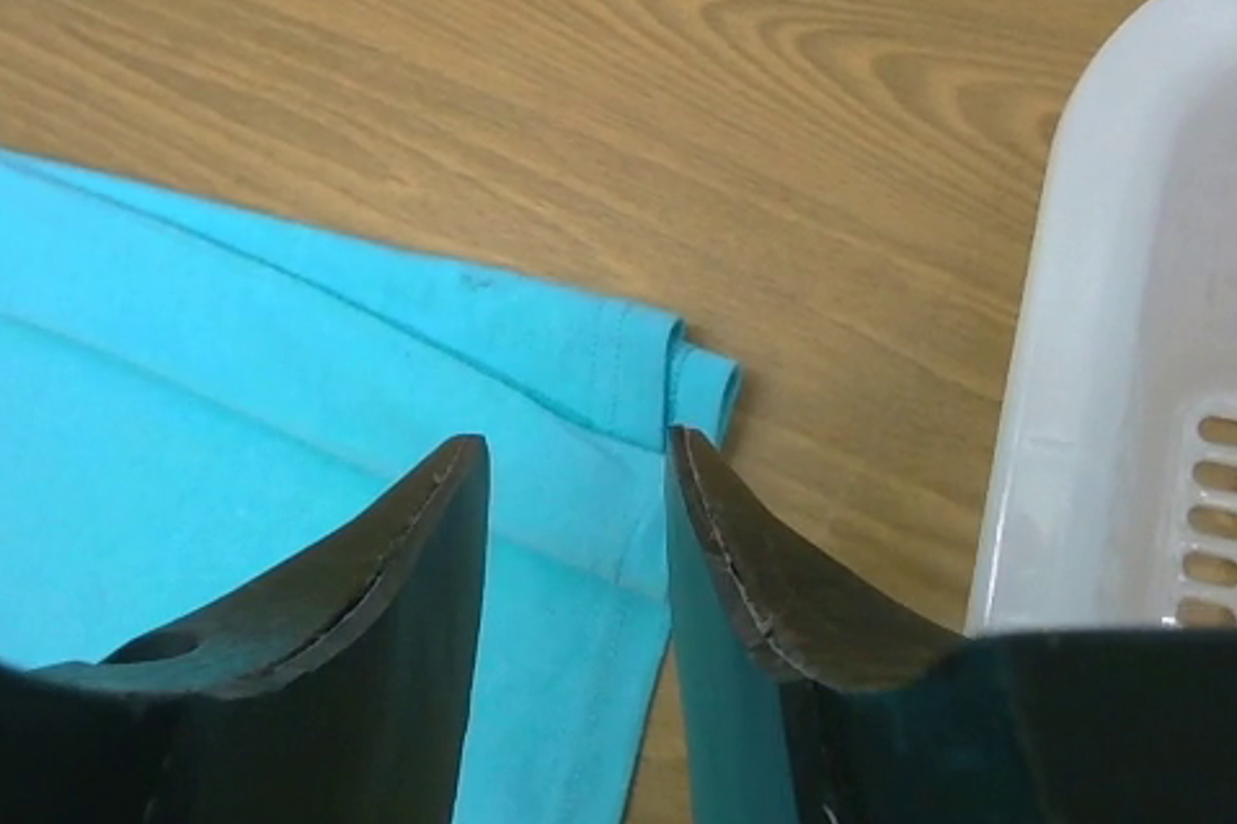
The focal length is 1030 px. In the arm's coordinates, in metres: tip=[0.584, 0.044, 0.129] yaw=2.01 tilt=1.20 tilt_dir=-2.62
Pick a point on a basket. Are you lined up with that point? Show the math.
Basket: pixel (1215, 445)
Where the gripper would land, going straight down: (676, 532)
Error right in the image ≈ 0.114 m
Error up in the image ≈ 0.013 m
Image right, in the arm's axes = (cos(yaw), sin(yaw)) = (cos(2.01), sin(2.01)) = (-0.425, 0.905)
Image up, in the arm's axes = (-sin(yaw), cos(yaw)) = (-0.905, -0.425)
Move = error right × image right + error up × image up = 0.114 × (-0.425, 0.905) + 0.013 × (-0.905, -0.425) = (-0.060, 0.098) m
Goal = tip + move = (0.584, 0.044) + (-0.060, 0.098) = (0.524, 0.142) m
Distance to move = √((-0.060)² + 0.098²) = 0.115 m
Lined up (within 0.02 m)? 0.115 ≥ 0.02, so no
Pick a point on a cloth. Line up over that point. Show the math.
Cloth: pixel (78, 396)
Where the gripper would land, going straight down: (676, 532)
Error right in the image ≈ -0.167 m
Error up in the image ≈ 0.042 m
Image right, in the arm's axes = (cos(yaw), sin(yaw)) = (cos(2.01), sin(2.01)) = (-0.425, 0.905)
Image up, in the arm's axes = (-sin(yaw), cos(yaw)) = (-0.905, -0.425)
Move = error right × image right + error up × image up = -0.167 × (-0.425, 0.905) + 0.042 × (-0.905, -0.425) = (0.033, -0.169) m
Goal = tip + move = (0.584, 0.044) + (0.033, -0.169) = (0.617, -0.125) m
Distance to move = √(0.033² + (-0.169)²) = 0.172 m
Already lined up (within 0.02 m)? 0.172 ≥ 0.02, so no
